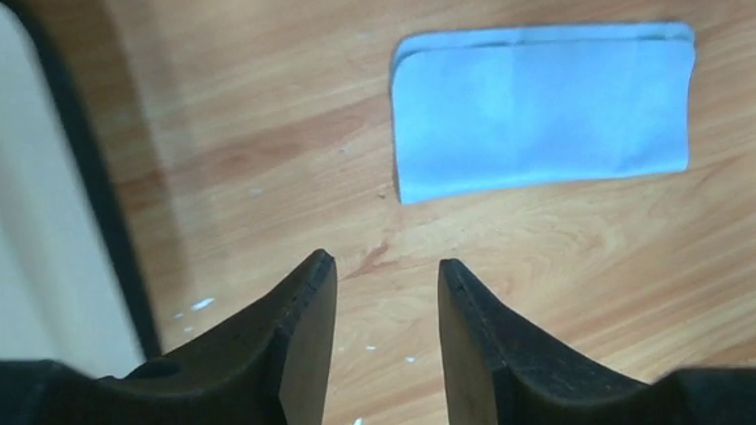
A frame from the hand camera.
Input: Is the light blue cloth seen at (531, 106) less than 30 centimetres away from the gripper tips or not? Write 1 for yes and 0 for no.
Output: 1
